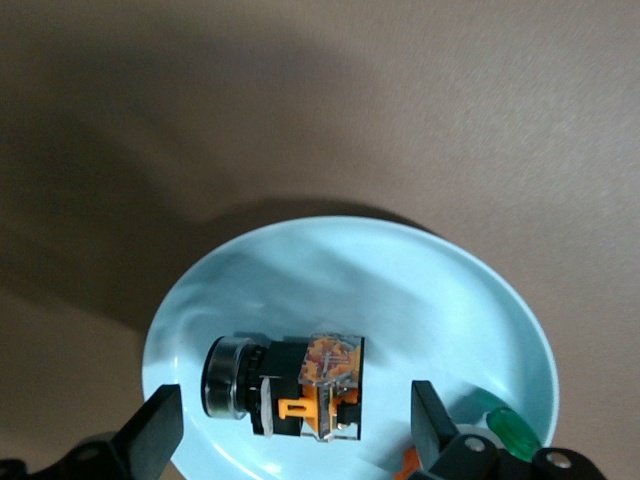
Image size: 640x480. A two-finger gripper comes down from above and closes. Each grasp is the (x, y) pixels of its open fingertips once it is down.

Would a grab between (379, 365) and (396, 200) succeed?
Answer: No

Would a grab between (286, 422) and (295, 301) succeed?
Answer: Yes

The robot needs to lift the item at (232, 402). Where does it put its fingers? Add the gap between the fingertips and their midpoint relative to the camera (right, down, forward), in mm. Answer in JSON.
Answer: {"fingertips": [[200, 357], [383, 345]], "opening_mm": 85, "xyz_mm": [-16, 49, 174]}

